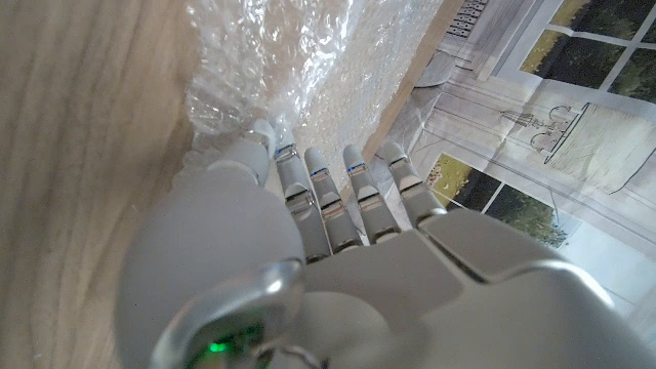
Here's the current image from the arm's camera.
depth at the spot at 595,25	40.8 centimetres
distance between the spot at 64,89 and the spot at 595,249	67.7 centimetres
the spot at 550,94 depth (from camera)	41.9 centimetres
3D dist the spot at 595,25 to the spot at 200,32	65.2 centimetres
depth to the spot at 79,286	12.8 centimetres
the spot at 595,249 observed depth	40.7 centimetres
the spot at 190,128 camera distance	12.9 centimetres
